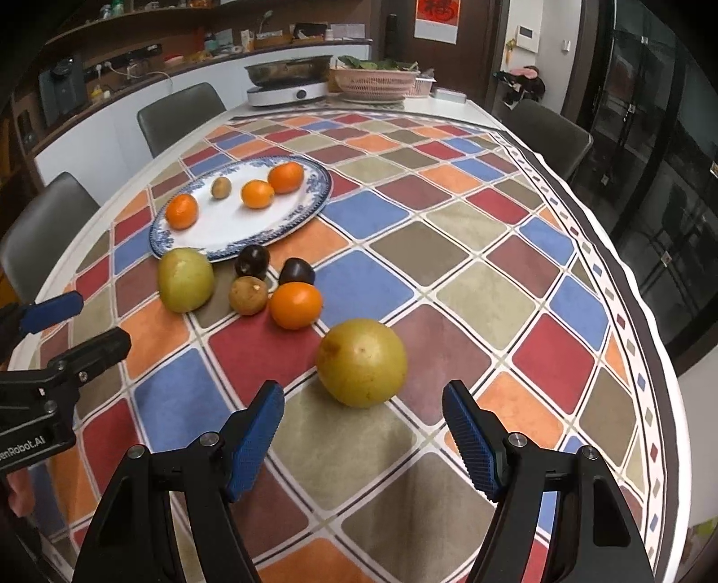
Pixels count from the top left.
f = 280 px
(1) Which is the more faraway one, the surface at (309, 489) or the surface at (295, 95)? Tell me briefly.
Solution: The surface at (295, 95), I'd say.
(2) Compare the surface at (510, 189) with the surface at (376, 86): which one is closer to the camera? Answer in a sentence.
Solution: The surface at (510, 189) is closest.
(3) Depth-wise, the surface at (416, 139) or the surface at (367, 450): which comes first? Tell me briefly.
Solution: The surface at (367, 450).
(4) What's the distance to the surface at (175, 408) from the camera position? A rough figure will do. Answer in a sentence.
Solution: Its depth is about 14 centimetres.
(5) Quick check: how far is the surface at (376, 86) from the surface at (416, 139)? A rough figure will do. Tell me briefly.
Solution: Straight line: 29 centimetres.
(6) How much distance lies between the surface at (309, 489) and the surface at (510, 189), point to point? A rough figure will do. Tell me briefly.
Solution: About 41 centimetres, straight-line.
